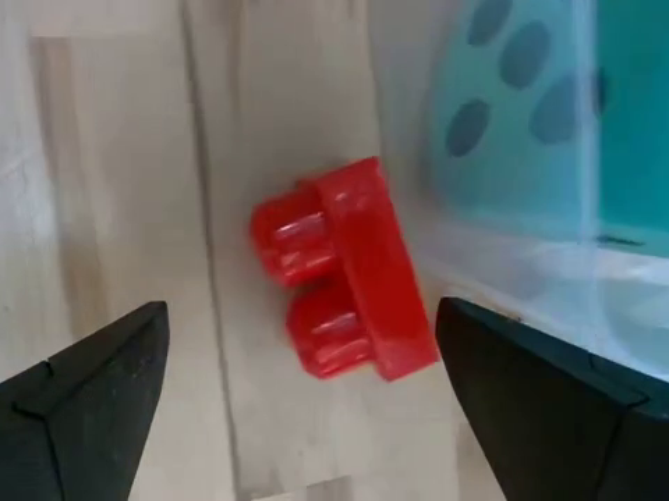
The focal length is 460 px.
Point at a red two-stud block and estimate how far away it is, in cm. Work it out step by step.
Location: (326, 238)
Opposite edges: (309, 181), (369, 360)
Span in pixels = √((369 - 309)² + (360 - 181)²) = 189 px
True span ≈ 5.5 cm
Distance from the camera = focal length × true span / span in pixels = 460 × 5.5 / 189 = 13.4 cm
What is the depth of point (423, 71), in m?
0.158
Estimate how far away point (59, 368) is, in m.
0.071
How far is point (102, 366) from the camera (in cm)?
7.2
